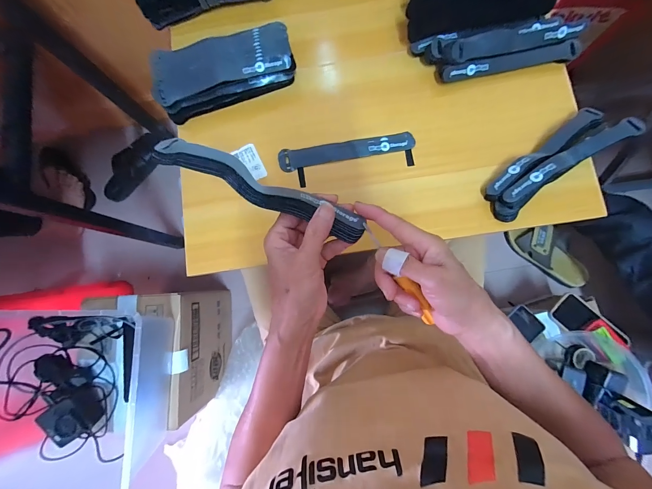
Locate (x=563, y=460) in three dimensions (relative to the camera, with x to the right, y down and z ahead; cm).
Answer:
(15.5, 14.1, 18.7)

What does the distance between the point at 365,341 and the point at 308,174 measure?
0.828 feet

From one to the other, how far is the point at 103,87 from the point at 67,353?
64.3 cm

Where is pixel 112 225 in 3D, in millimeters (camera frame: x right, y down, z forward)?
(-488, -43, 653)

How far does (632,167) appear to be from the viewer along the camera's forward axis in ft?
3.08

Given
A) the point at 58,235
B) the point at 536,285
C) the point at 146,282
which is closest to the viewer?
the point at 536,285

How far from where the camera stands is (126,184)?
985 millimetres

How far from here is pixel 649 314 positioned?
637 millimetres

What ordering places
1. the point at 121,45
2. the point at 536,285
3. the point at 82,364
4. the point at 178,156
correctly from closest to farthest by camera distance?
1. the point at 178,156
2. the point at 82,364
3. the point at 121,45
4. the point at 536,285

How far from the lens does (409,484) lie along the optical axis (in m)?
0.17

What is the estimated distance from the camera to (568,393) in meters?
0.27

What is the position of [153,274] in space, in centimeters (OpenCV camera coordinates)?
(-58.3, 10.2, 97.0)

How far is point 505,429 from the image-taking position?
202 mm

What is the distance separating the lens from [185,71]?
16.64 inches

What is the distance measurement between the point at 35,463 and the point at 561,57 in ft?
3.70

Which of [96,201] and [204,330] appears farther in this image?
[96,201]

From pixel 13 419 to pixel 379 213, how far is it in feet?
2.52

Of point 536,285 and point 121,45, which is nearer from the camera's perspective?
point 121,45

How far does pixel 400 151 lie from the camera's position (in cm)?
42.4

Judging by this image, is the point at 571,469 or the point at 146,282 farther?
the point at 146,282

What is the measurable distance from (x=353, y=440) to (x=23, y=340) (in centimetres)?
69.2

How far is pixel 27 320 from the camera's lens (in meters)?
0.56

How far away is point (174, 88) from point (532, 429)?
0.56m
